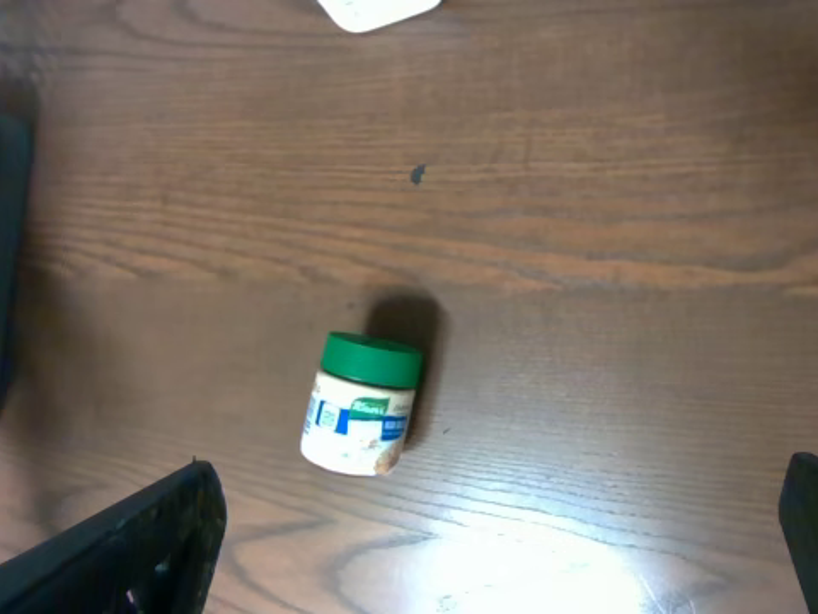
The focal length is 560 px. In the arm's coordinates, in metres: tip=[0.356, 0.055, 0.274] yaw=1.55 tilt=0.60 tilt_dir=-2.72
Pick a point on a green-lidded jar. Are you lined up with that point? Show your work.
Green-lidded jar: pixel (370, 367)
Where the gripper would land if lowered straight down: (612, 402)
Error right in the image ≈ -0.144 m
Error up in the image ≈ 0.022 m
Image right, in the arm's axes = (cos(yaw), sin(yaw)) = (cos(1.55), sin(1.55)) = (0.021, 1.000)
Image up, in the arm's axes = (-sin(yaw), cos(yaw)) = (-1.000, 0.021)
Move = error right × image right + error up × image up = -0.144 × (0.021, 1.000) + 0.022 × (-1.000, 0.021) = (-0.025, -0.144) m
New position = tip + move = (0.356, 0.055) + (-0.025, -0.144) = (0.331, -0.089) m
Distance to move = √((-0.025)² + (-0.144)²) = 0.146 m
Lined up (within 0.02 m)? 0.146 ≥ 0.02, so no
